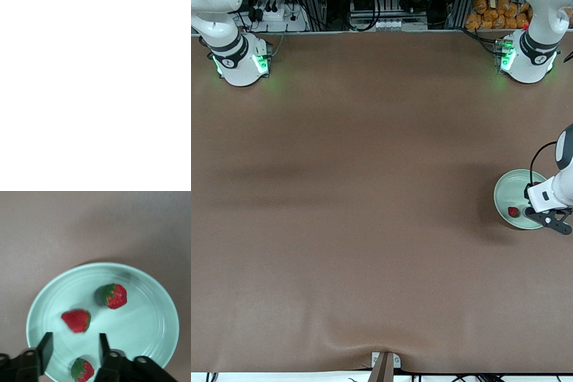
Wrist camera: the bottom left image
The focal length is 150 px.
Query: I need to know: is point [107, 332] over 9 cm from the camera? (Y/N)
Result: Y
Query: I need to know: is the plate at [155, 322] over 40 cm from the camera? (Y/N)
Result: N
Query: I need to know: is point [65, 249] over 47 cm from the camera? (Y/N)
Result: N
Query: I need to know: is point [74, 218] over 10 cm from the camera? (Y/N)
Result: Y
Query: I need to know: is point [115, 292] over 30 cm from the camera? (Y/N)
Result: N
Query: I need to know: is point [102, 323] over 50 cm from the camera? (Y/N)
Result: N
